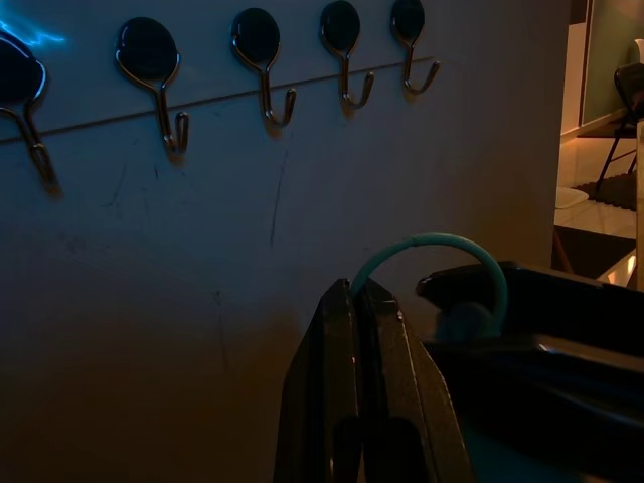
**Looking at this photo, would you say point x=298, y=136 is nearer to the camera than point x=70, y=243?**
No.

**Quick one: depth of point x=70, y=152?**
0.137 m.

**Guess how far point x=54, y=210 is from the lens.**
0.138 m.

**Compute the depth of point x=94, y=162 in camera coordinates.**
0.142 m.

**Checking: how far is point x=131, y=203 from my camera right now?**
0.153 m.

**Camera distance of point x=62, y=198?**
0.139 m.

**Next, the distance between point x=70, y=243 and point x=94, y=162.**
0.029 m.

